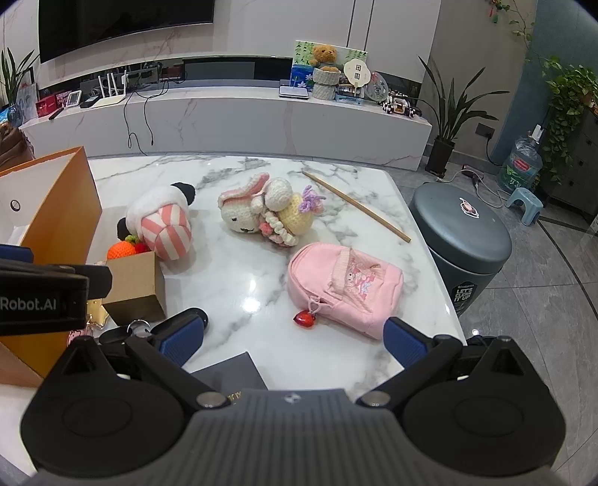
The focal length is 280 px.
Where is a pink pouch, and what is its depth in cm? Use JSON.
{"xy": [337, 282], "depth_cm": 26.5}
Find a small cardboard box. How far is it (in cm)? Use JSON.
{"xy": [135, 296], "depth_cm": 22.6}
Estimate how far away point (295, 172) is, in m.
0.493
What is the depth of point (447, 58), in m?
1.163
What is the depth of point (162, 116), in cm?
118.6
